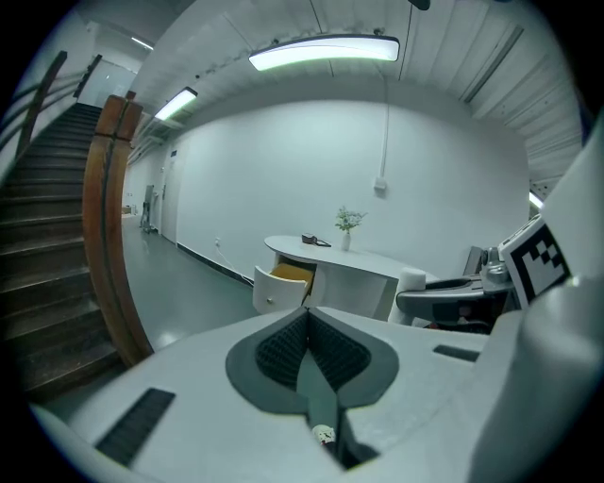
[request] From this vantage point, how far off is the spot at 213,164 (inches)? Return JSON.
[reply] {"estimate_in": 65.3}
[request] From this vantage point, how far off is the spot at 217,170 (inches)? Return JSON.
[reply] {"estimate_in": 64.5}
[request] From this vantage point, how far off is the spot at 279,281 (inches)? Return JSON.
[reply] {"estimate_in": 22.7}
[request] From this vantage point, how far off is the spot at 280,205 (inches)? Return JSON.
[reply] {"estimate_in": 54.5}
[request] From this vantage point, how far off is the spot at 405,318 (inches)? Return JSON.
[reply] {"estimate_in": 5.8}
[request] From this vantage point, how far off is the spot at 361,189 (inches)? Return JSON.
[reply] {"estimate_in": 44.8}
